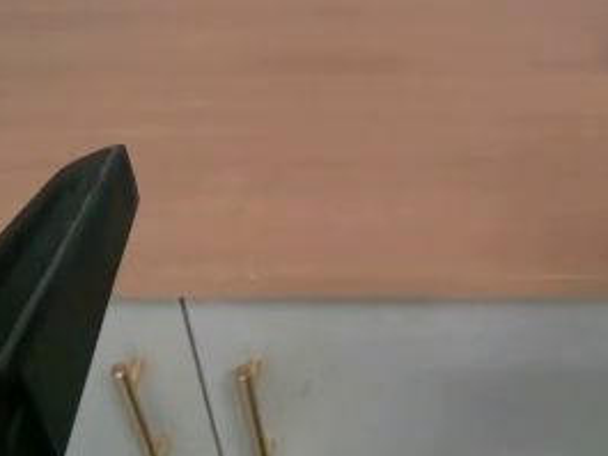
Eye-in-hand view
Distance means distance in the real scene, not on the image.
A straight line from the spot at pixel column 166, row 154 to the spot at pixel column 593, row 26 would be 40.5 cm long.
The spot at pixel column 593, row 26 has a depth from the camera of 65.9 cm.
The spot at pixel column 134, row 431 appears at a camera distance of 52.6 cm.
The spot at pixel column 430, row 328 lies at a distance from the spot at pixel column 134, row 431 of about 21.9 cm.
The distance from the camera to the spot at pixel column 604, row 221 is 44.3 cm.
